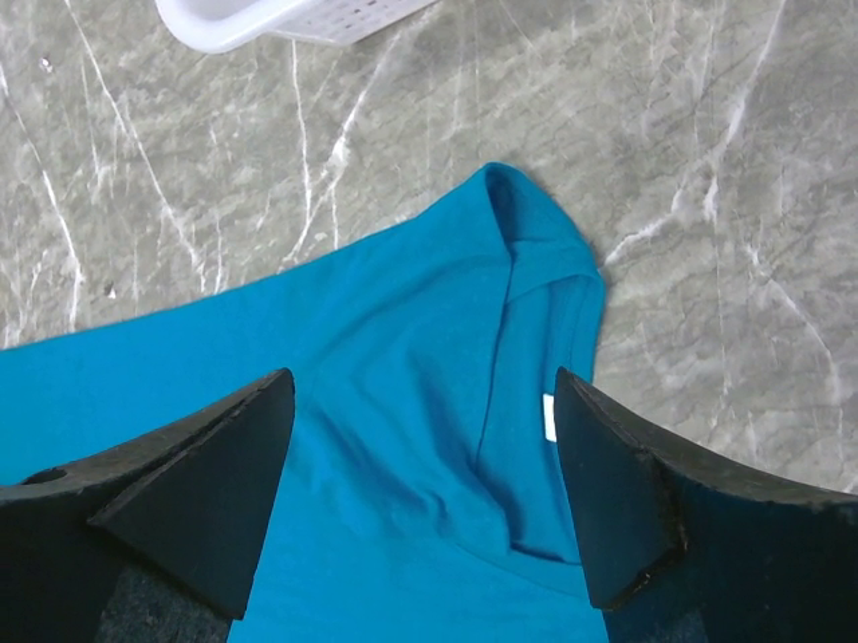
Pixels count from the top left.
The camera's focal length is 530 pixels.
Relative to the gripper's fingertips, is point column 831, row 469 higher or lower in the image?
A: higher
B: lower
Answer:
B: lower
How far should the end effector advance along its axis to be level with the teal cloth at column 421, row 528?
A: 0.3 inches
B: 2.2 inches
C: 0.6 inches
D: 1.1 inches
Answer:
D: 1.1 inches
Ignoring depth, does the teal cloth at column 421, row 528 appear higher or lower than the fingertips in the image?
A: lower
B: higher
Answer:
A: lower
